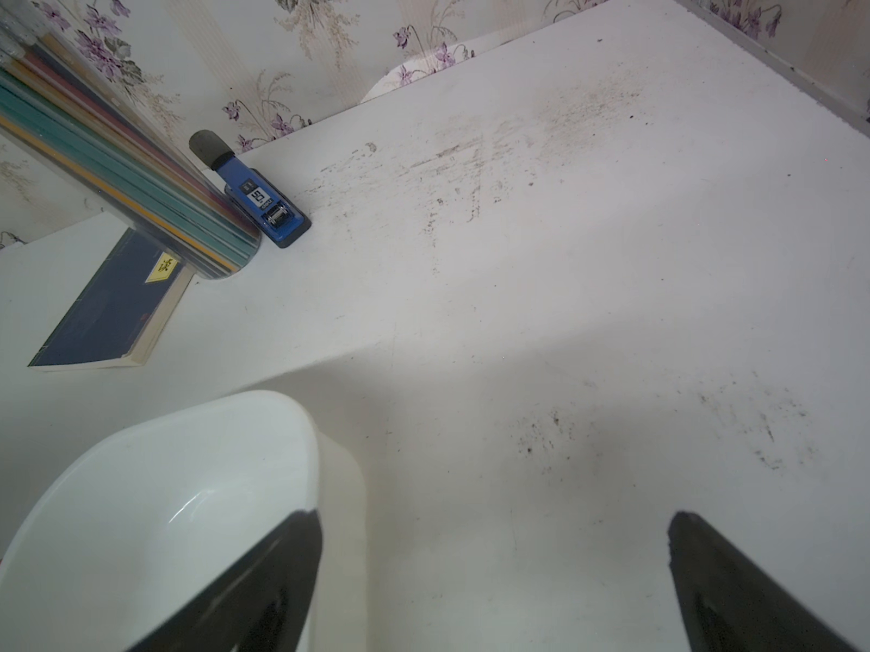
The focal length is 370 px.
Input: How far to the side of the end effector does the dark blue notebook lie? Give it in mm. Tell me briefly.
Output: Probably 342 millimeters left.
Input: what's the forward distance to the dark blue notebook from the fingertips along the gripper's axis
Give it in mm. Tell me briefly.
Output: 229 millimeters forward.
